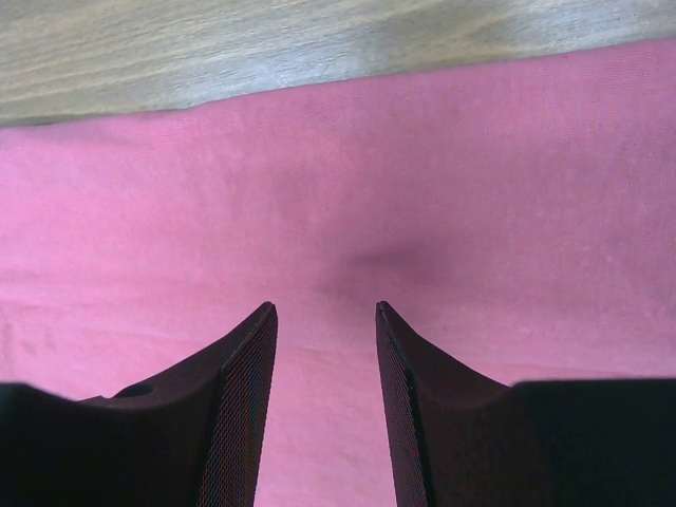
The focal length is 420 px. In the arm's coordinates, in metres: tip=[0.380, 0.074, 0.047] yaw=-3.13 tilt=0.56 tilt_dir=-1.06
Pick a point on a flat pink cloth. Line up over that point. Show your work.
Flat pink cloth: at (423, 190)
Spot straight below the gripper: (347, 275)
Offset right in the image: about 0.029 m
Offset up in the image: about 0.039 m
Image right, in the arm's axes = (cos(yaw), sin(yaw)) = (cos(-3.13), sin(-3.13)) = (-1.000, -0.012)
Image up, in the arm's axes = (-sin(yaw), cos(yaw)) = (0.012, -1.000)
Move = offset right * image right + offset up * image up = 0.029 * (-1.000, -0.012) + 0.039 * (0.012, -1.000) = (-0.029, -0.039) m
New position = tip + move = (0.380, 0.074) + (-0.029, -0.039) = (0.351, 0.035) m
Length of the move = sqrt((-0.029)^2 + (-0.039)^2) = 0.049 m
Lined up before moving (within 0.02 m)? 0.049 >= 0.02, so no
